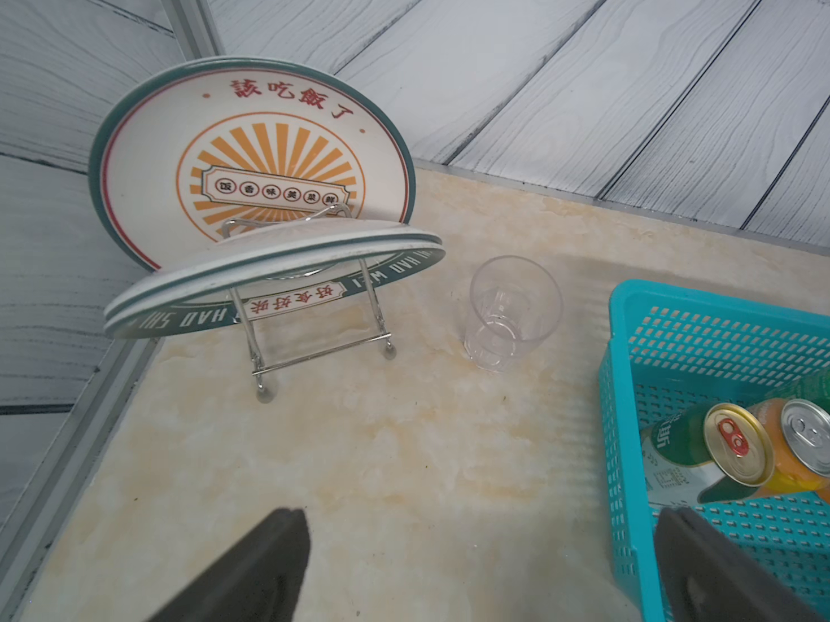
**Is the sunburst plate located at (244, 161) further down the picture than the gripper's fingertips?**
No.

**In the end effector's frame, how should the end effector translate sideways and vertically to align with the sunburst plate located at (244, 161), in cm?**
Move the gripper 15.0 centimeters to the left and 5.1 centimeters up.

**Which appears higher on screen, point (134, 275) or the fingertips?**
In the picture, point (134, 275) appears higher than the fingertips.

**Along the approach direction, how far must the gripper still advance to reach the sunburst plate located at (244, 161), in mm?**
202 millimeters.

